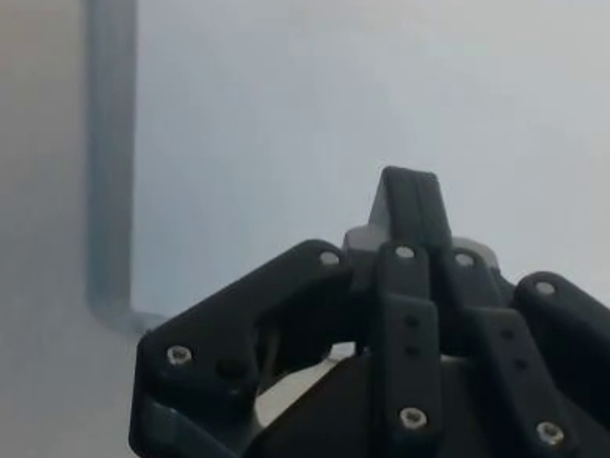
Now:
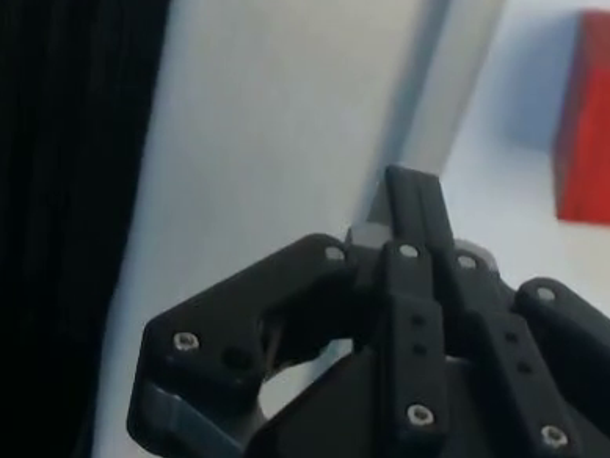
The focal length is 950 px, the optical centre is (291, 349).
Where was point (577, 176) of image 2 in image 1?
out of view
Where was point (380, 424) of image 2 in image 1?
moved
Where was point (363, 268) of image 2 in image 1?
moved
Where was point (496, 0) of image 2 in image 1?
out of view
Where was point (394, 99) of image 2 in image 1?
out of view
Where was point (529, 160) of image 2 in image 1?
out of view
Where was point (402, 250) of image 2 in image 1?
moved
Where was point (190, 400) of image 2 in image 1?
moved
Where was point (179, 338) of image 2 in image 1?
moved
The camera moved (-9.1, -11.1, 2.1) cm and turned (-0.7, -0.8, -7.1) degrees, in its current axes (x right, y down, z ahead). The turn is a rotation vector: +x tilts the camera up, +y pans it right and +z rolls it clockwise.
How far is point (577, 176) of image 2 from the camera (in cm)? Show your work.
Same point in image 1: out of view, so can't triangulate
Estimated depth ≈ 29.8 cm
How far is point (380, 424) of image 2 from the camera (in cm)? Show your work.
Same point in image 1: it moved, so can't triangulate
Estimated depth ≈ 14.2 cm
